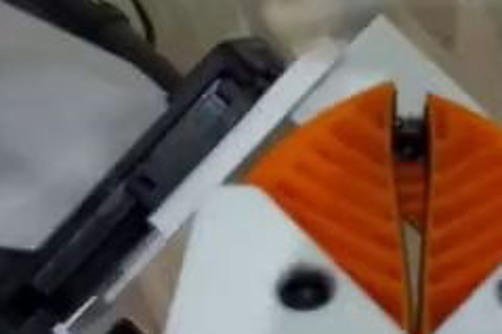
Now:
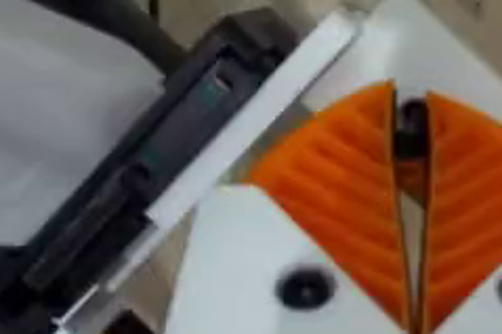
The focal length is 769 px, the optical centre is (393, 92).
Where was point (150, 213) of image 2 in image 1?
[152, 219]
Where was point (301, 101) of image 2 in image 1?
[292, 117]
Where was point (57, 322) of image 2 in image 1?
[59, 329]
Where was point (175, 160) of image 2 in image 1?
[176, 171]
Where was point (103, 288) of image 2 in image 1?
[102, 298]
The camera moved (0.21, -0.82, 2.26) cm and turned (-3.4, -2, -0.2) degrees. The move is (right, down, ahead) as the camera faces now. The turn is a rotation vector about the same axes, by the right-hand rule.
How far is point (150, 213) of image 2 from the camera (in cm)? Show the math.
Match in image 1: (152, 219)
Lens distortion: small
Corrected for the turn = (152, 219) rotated by (3.4, 2, 0.2) degrees = (183, 171)
Parallax in y = 171 − 213 = -42 px
Pixels from centre = 171 − 92 = 79 px
Depth = (focal length × move down − pixels from centre × move ahead) ÷ parallax = (769 × (-0.82) − 79 × 2.26) ÷ (-42) = (-630.58 − 178.54) ÷ (-42) = -809.12 ÷ (-42) = 19.3 cm
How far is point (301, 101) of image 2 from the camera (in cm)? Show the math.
Match in image 1: (292, 117)
Lens distortion: small
Corrected for the turn = (292, 117) rotated by (3.4, 2, 0.2) degrees = (319, 71)
Parallax in y = 71 − 101 = -30 px
Pixels from centre = 71 − 92 = -21 px
Depth = (focal length × move down − pixels from centre × move ahead) ÷ parallax = (769 × (-0.82) − (-21) × 2.26) ÷ (-30) = (-630.58 − (-47.46)) ÷ (-30) = -583.12 ÷ (-30) = 19.4 cm
